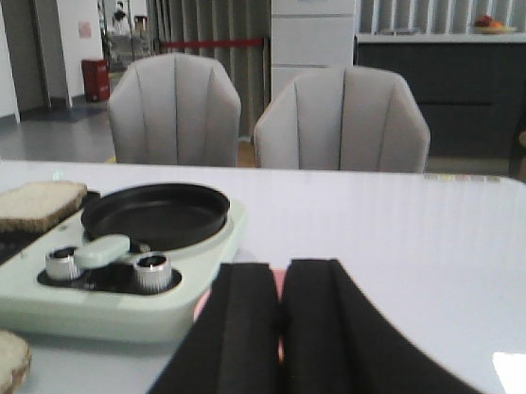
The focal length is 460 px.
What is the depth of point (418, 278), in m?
0.54
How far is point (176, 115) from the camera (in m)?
1.83
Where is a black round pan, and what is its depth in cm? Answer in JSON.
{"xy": [169, 216], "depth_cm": 56.3}
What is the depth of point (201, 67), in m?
1.81
